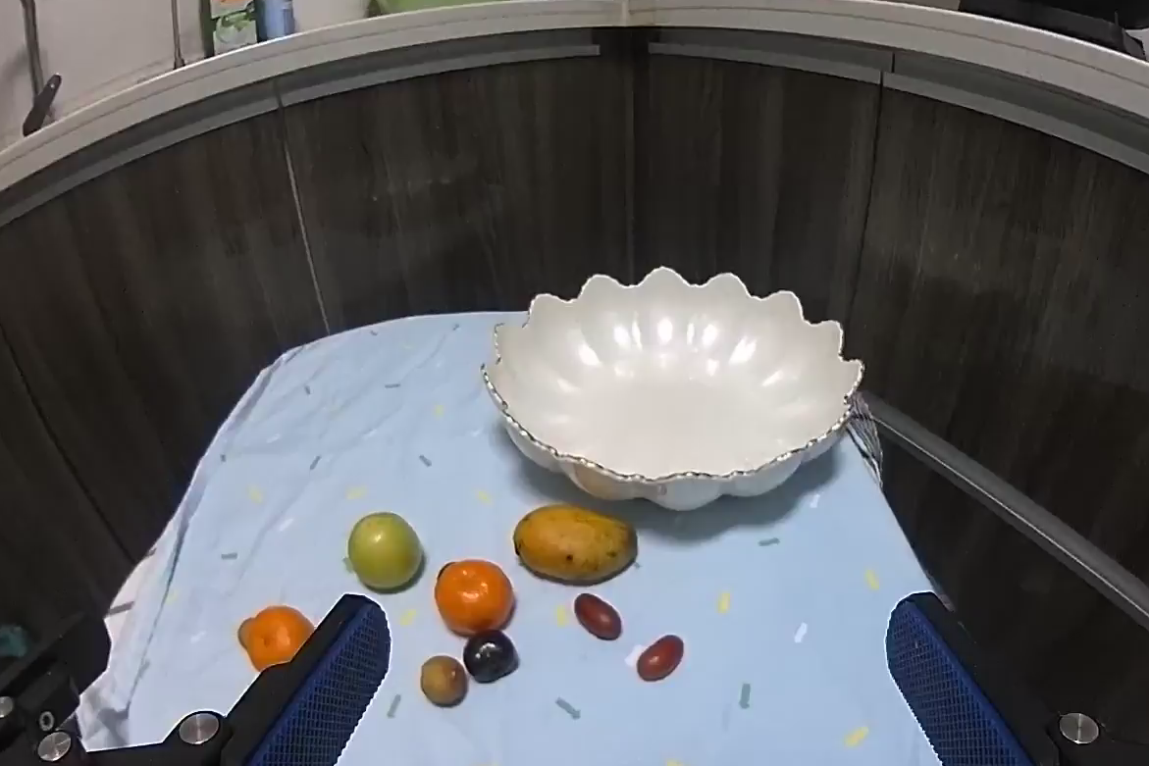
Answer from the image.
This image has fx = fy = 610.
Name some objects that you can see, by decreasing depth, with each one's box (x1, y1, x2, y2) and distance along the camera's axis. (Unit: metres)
- white scalloped bowl: [483, 268, 862, 511]; 0.523 m
- yellow mango: [513, 504, 637, 584]; 0.354 m
- green apple: [347, 512, 424, 591]; 0.341 m
- orange tangerine: [435, 559, 514, 636]; 0.321 m
- small brown fruit: [420, 655, 468, 707]; 0.286 m
- orange tangerine: [237, 605, 313, 671]; 0.280 m

